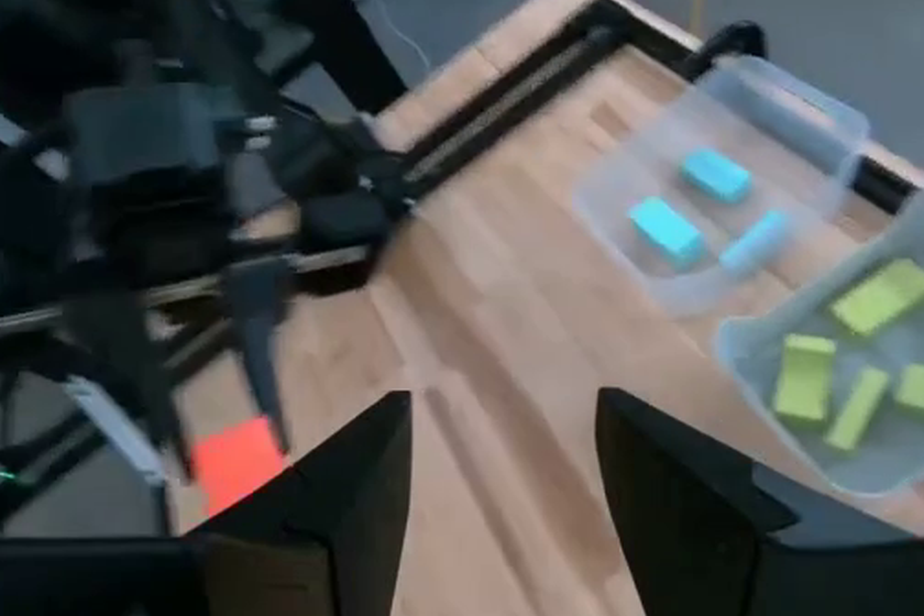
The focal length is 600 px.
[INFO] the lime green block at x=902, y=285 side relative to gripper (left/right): right
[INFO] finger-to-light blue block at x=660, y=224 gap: 445 millimetres
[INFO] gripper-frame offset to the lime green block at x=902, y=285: right by 301 millimetres, down by 71 millimetres and forward by 295 millimetres
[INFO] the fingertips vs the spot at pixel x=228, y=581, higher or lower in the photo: higher
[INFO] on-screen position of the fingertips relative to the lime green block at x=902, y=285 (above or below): below
